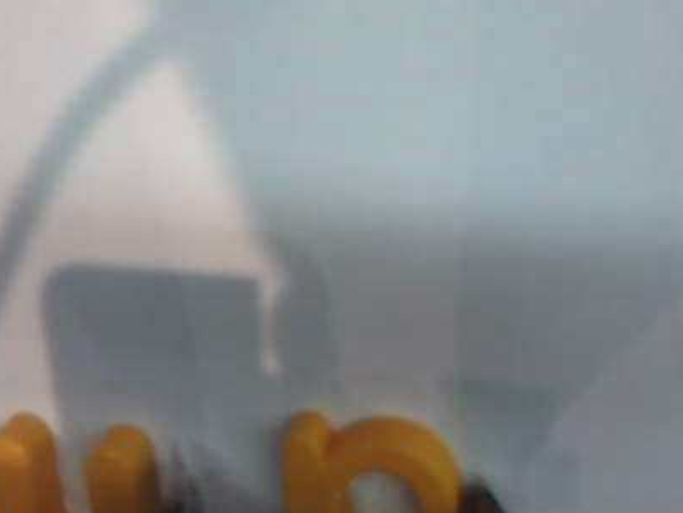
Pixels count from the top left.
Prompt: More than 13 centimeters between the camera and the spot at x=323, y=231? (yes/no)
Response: no

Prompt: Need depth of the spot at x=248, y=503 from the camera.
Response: Close to 11.0 centimeters.

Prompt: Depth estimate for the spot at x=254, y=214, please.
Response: Close to 9.3 centimeters.

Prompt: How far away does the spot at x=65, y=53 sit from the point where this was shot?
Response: That's 9.0 centimeters.

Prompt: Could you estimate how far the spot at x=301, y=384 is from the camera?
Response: 10.1 centimeters, roughly.

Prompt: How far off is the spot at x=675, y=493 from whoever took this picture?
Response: The camera is 9.6 centimeters from the spot at x=675, y=493.

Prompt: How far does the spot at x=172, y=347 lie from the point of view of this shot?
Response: Somewhere near 10.3 centimeters.

